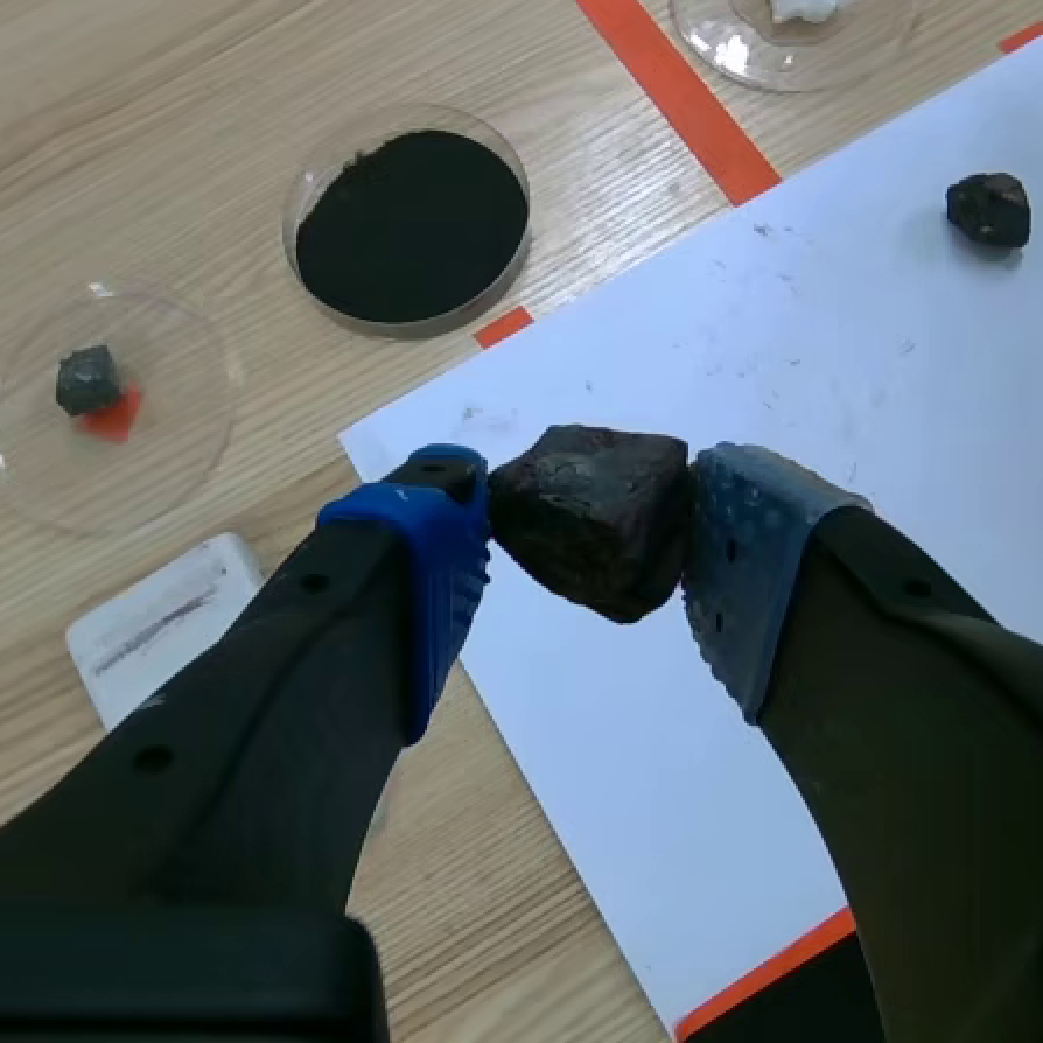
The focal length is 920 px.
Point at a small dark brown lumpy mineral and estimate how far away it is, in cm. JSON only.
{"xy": [985, 204], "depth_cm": 29.5}
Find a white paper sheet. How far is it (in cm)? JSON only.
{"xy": [1032, 407], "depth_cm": 29.1}
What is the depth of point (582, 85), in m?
0.34
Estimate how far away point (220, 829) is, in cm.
7.5
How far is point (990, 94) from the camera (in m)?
0.33
